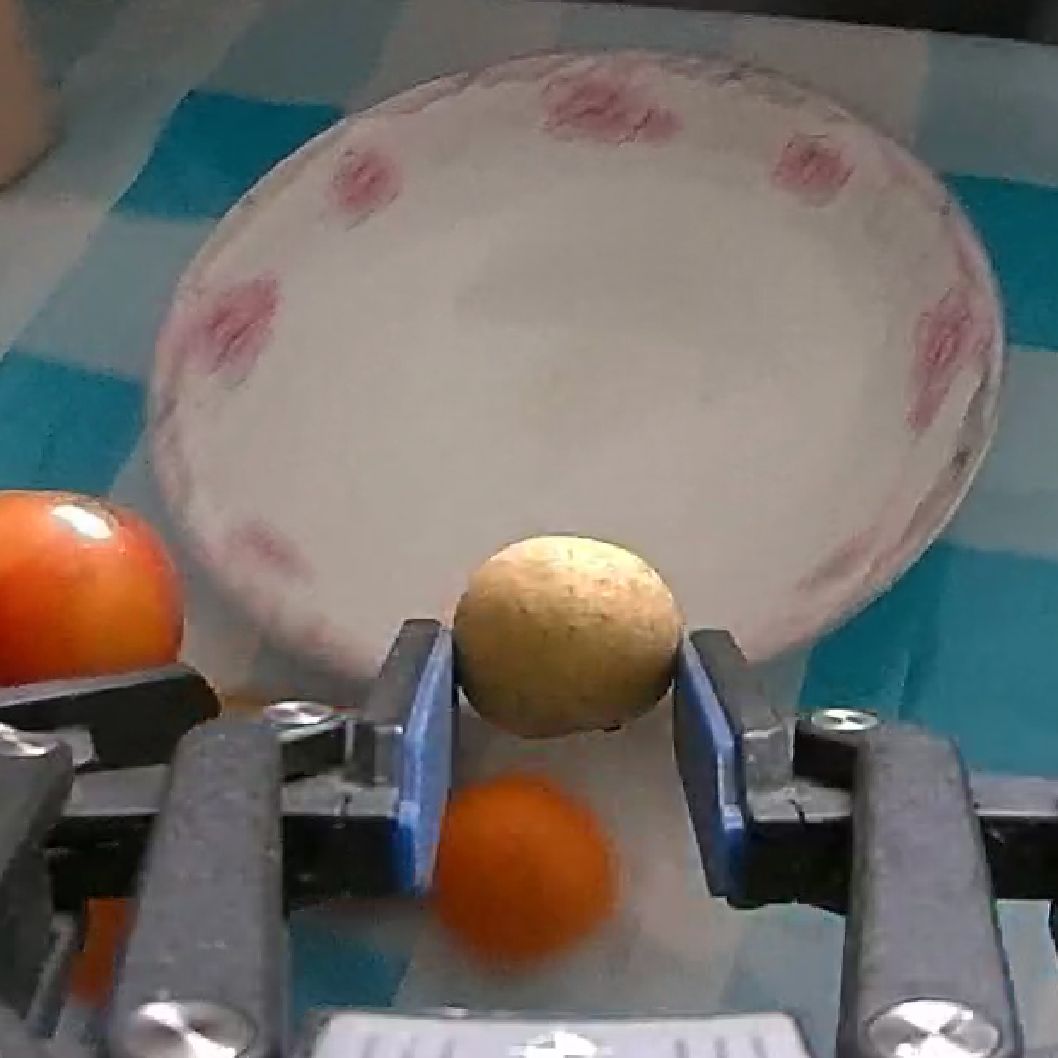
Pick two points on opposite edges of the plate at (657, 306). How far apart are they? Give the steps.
Physical span ~ 18.3 cm
Edges: (153, 376), (1002, 341)
Span in pixels = sqrt((1002 - 153)**2 + (376 - 341)**2) = 850 px
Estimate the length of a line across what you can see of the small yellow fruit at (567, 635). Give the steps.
Physical span ~ 2.2 cm
Edges: (567, 536), (567, 732)
Span in pixels = 732 - 536 = 196 px
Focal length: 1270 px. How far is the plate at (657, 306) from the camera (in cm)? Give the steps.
Distance = focal length * physical span / span in pixels = 1270 * 18.3 / 850 = 27.3 cm
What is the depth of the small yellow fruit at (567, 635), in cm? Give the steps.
Distance = focal length * physical span / span in pixels = 1270 * 2.2 / 196 = 14.3 cm
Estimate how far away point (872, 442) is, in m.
0.262
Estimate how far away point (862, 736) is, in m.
0.099
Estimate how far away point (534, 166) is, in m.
0.330
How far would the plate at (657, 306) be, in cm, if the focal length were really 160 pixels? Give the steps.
Distance = focal length * physical span / span in pixels = 160 * 18.3 / 850 = 3.4 cm
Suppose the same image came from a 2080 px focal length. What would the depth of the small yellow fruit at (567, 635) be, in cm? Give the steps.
Distance = focal length * physical span / span in pixels = 2080 * 2.2 / 196 = 23.3 cm
